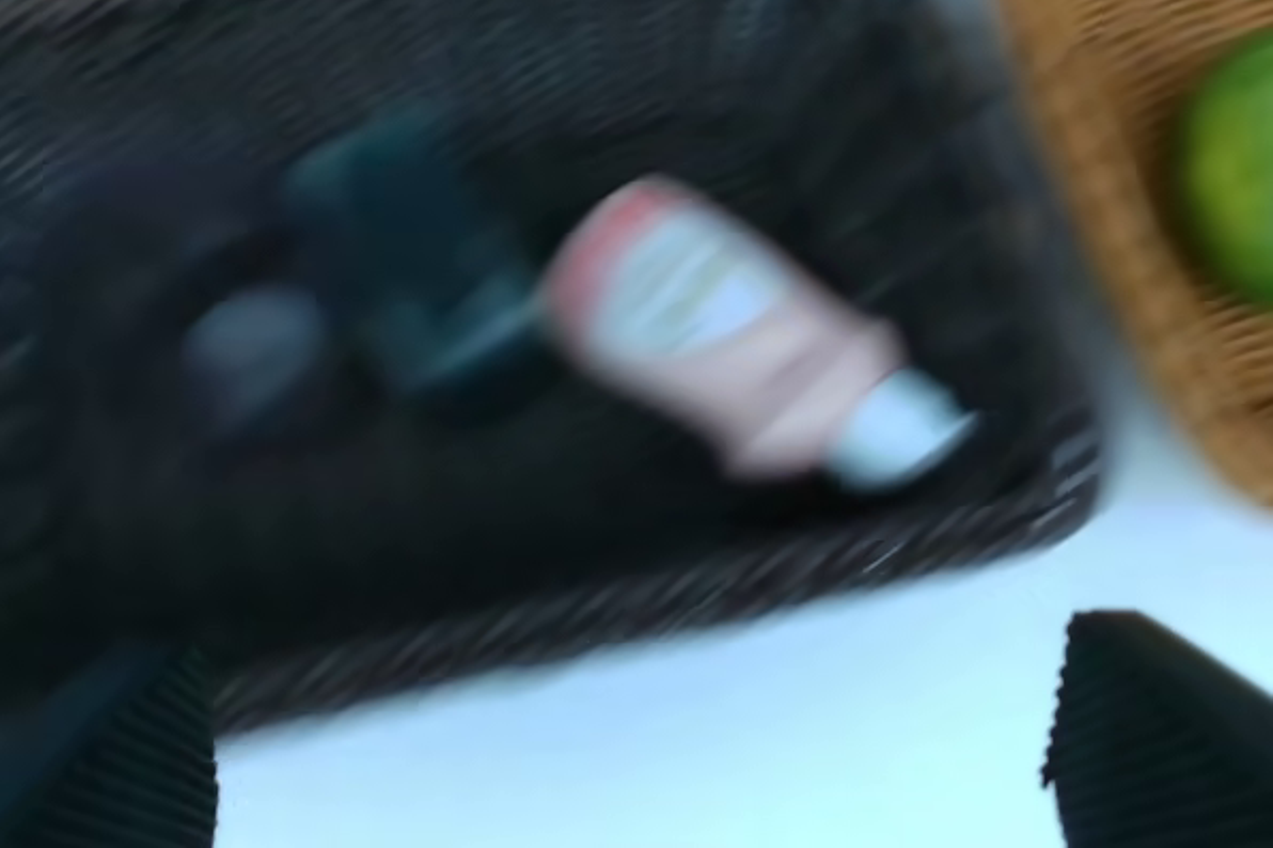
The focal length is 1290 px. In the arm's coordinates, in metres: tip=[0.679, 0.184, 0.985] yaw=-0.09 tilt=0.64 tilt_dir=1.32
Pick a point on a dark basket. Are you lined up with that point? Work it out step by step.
Dark basket: pixel (614, 592)
Spot straight below the gripper: (532, 654)
Error right in the picture: about 0.017 m
Error up in the picture: about 0.013 m
Picture right, in the arm's axes = (cos(yaw), sin(yaw)) = (cos(-0.09), sin(-0.09)) = (0.996, -0.090)
Picture up, in the arm's axes = (-sin(yaw), cos(yaw)) = (0.090, 0.996)
Move = error right * picture right + error up * picture up = 0.017 * (0.996, -0.090) + 0.013 * (0.090, 0.996) = (0.018, 0.011) m
New position = tip + move = (0.679, 0.184) + (0.018, 0.011) = (0.697, 0.195) m
Distance to move = sqrt(0.018^2 + 0.011^2) = 0.021 m
Lined up (within 0.02 m)? 0.021 >= 0.02, so no
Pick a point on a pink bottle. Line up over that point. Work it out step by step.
Pink bottle: pixel (729, 336)
Spot straight below the gripper: (532, 654)
Error right in the picture: about 0.053 m
Error up in the picture: about 0.079 m
Picture right, in the arm's axes = (cos(yaw), sin(yaw)) = (cos(-0.09), sin(-0.09)) = (0.996, -0.090)
Picture up, in the arm's axes = (-sin(yaw), cos(yaw)) = (0.090, 0.996)
Move = error right * picture right + error up * picture up = 0.053 * (0.996, -0.090) + 0.079 * (0.090, 0.996) = (0.060, 0.074) m
New position = tip + move = (0.679, 0.184) + (0.060, 0.074) = (0.739, 0.258) m
Distance to move = sqrt(0.060^2 + 0.074^2) = 0.095 m
Lined up before moving (within 0.02 m)? 0.095 >= 0.02, so no
